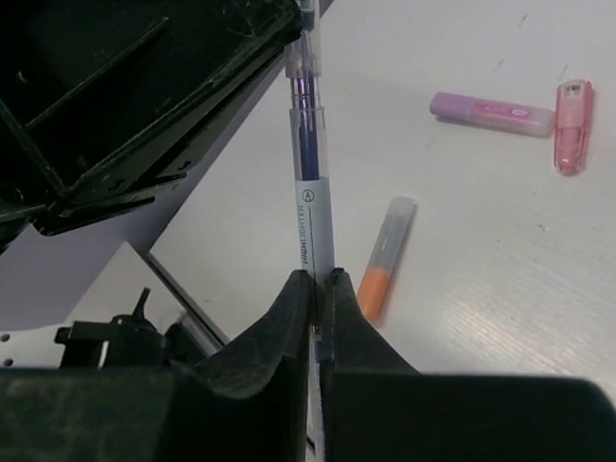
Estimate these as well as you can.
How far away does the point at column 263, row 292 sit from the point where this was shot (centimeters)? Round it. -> About 51 cm from the camera.
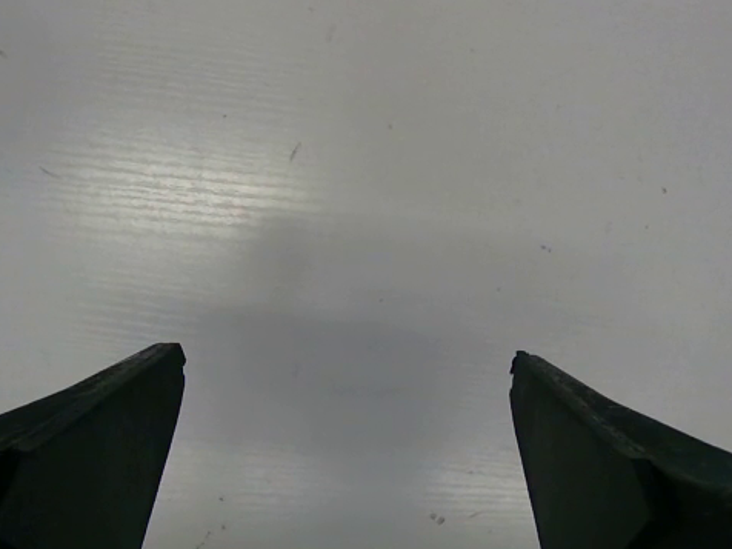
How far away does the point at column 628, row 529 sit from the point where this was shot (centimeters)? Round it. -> About 8 cm from the camera.
